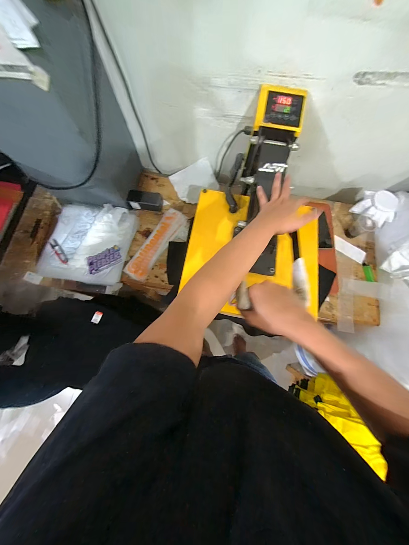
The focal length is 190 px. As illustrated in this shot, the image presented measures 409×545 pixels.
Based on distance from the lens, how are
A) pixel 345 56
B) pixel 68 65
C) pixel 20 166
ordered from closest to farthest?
pixel 68 65, pixel 345 56, pixel 20 166

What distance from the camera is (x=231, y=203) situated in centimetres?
61.2

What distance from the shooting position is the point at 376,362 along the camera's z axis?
0.68 meters

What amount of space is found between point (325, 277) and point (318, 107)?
1.809 ft

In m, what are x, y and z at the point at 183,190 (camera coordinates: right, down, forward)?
(-0.087, -0.345, 0.818)

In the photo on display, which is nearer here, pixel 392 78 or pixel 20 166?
pixel 392 78

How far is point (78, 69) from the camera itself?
0.41 metres

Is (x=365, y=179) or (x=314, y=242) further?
(x=365, y=179)

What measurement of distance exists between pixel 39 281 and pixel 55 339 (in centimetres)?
44.7

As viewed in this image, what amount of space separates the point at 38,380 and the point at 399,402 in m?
1.36

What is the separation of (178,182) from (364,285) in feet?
2.80

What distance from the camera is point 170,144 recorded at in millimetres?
755

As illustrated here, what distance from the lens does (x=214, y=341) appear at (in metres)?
1.35

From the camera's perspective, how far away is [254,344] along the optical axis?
1.45 metres

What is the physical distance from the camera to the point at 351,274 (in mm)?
747

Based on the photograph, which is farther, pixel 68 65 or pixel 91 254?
pixel 91 254

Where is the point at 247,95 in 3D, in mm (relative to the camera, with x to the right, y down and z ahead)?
(125, -512, 560)

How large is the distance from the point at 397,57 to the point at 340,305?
2.235 feet

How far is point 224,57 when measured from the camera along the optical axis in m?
0.52

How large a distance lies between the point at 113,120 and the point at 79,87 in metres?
0.18

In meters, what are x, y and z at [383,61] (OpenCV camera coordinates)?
(0.426, -0.504, 0.462)

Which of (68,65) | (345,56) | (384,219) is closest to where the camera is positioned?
(68,65)

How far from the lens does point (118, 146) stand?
25.76 inches
